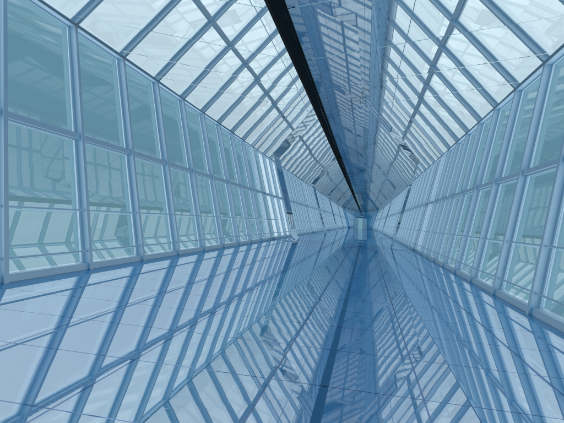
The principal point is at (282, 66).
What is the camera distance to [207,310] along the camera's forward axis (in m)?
5.27

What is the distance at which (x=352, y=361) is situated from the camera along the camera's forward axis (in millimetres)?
3747

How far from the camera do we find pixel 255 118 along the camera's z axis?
14837 millimetres

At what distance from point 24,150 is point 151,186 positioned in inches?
631

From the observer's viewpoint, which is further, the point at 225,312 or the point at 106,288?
the point at 106,288

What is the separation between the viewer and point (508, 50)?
858 cm

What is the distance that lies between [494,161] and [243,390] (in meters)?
24.7

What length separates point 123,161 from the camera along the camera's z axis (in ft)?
115

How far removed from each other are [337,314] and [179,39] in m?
5.14

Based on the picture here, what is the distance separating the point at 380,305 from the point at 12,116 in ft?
19.7

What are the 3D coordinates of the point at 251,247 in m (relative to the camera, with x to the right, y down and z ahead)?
(-1.08, 6.38, 16.45)

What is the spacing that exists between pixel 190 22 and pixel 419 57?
4.03 meters

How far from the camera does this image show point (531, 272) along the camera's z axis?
21.0 meters

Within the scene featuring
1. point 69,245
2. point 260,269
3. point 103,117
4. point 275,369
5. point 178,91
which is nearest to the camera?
point 275,369

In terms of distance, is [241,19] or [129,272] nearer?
[241,19]

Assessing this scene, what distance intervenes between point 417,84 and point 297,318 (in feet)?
19.8

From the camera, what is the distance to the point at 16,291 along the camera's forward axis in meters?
5.56

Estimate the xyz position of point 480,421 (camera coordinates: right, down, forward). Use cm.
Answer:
(117, 209, 274)

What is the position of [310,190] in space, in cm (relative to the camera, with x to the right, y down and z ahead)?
(262, 1130, 4228)

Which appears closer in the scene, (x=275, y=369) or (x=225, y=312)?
(x=275, y=369)

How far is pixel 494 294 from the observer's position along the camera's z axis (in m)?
8.48

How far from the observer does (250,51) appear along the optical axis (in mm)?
7916

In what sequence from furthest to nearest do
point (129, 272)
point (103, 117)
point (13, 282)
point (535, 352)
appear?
point (103, 117), point (129, 272), point (13, 282), point (535, 352)
